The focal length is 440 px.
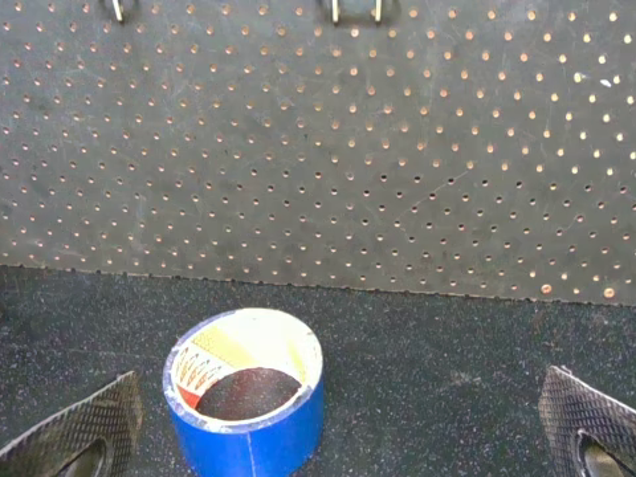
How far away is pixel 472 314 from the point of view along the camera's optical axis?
0.349 m

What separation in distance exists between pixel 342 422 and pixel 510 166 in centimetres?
21.6

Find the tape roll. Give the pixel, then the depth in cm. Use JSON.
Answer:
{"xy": [243, 390], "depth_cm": 29.1}

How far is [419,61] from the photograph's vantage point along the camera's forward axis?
0.295 meters

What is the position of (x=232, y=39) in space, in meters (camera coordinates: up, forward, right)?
(0.141, 0.310, -0.060)

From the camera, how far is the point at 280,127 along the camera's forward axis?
0.332 meters

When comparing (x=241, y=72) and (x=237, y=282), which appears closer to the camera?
(x=241, y=72)

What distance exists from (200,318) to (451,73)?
266 mm

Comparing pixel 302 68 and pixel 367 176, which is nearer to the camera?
pixel 302 68

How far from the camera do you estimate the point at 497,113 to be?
0.987ft

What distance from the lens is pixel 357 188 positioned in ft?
1.126

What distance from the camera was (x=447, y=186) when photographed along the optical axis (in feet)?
1.083

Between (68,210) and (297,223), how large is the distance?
0.688 ft

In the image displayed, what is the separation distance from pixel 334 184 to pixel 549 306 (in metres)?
0.207

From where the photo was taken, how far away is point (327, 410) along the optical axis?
0.274m

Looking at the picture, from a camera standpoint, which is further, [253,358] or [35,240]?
[35,240]

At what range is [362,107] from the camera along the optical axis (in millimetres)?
315

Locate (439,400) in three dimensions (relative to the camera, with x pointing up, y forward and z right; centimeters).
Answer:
(-10.6, 27.7, 7.9)
